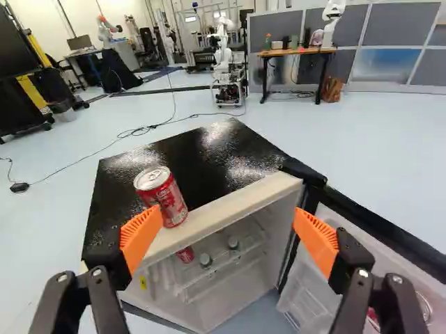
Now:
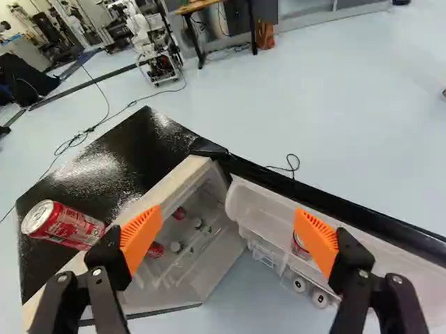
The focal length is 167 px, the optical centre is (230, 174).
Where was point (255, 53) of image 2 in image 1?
[317, 102]
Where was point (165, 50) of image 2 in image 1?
[237, 81]
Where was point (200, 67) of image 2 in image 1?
[261, 102]
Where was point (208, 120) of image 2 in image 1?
hidden
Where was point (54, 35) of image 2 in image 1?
[150, 47]
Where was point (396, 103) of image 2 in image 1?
out of view
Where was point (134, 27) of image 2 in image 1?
[220, 57]
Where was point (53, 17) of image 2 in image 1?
[154, 33]
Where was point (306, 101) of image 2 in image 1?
[365, 160]
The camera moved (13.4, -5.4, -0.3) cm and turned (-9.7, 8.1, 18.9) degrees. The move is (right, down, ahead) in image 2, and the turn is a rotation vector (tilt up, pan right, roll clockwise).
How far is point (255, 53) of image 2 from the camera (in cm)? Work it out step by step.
Match in image 1: (317, 102)
Lens distortion: small
Corrected for the turn = (317, 102) rotated by (9.7, -8.1, -18.9) degrees = (263, 48)
Parallax in x = 263 - 255 = 8 px, too small to triangulate
Depth: about 256.3 cm
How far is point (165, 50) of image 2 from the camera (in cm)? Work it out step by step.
Match in image 1: (237, 81)
Lens distortion: small
Corrected for the turn = (237, 81) rotated by (9.7, -8.1, -18.9) degrees = (173, 45)
Parallax in x = 173 - 165 = 8 px, too small to triangulate
Depth: about 237.0 cm
